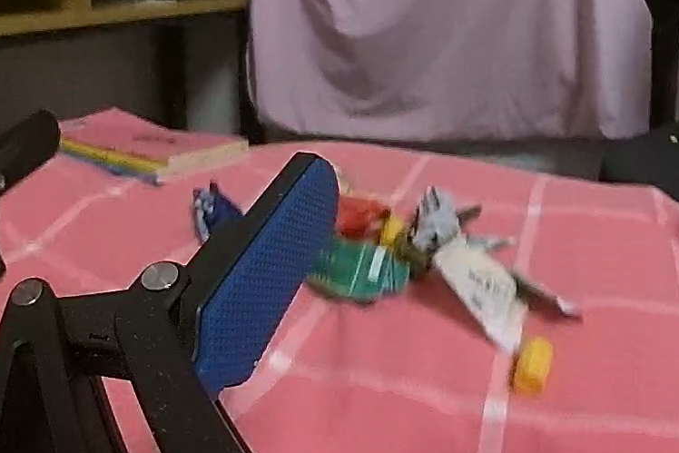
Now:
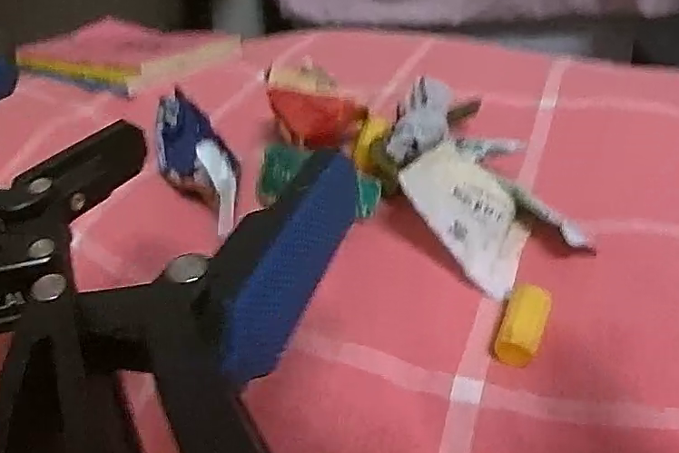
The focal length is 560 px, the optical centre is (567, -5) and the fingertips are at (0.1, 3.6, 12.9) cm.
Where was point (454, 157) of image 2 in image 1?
[466, 248]
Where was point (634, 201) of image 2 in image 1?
[610, 283]
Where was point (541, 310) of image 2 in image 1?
[547, 354]
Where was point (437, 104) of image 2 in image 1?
[448, 208]
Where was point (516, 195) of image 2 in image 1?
[516, 277]
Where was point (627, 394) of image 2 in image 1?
[617, 411]
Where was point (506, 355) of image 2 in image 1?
[523, 384]
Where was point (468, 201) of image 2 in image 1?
[481, 281]
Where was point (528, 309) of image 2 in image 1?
[537, 353]
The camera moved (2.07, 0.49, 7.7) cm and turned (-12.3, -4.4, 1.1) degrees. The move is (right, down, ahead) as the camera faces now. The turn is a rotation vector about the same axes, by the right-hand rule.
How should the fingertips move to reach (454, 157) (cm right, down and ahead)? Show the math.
Match in image 1: (466, 248)
Lens distortion: too large to triangulate
Estimated depth ≈ 24.5 cm
Right of the camera ≈ -5.2 cm
Down from the camera ≈ 7.4 cm
From the fingertips = (right, down, depth) − fingertips = (-5.2, 7.4, 24.5) − (0.1, 3.6, 12.9) = (-5.3, 3.8, 11.6) cm
Would closing now pinch that exact spot? no
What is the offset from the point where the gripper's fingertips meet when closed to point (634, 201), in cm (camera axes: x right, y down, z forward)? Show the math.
Match in image 1: (610, 283)
Lens distortion: too large to triangulate
Estimated depth ≈ 25.6 cm
Right of the camera ≈ 3.2 cm
Down from the camera ≈ 9.9 cm
From the fingertips = (right, down, depth) − fingertips = (3.2, 9.9, 25.6) − (0.1, 3.6, 12.9) = (3.1, 6.3, 12.7) cm
Would closing now pinch that exact spot? no
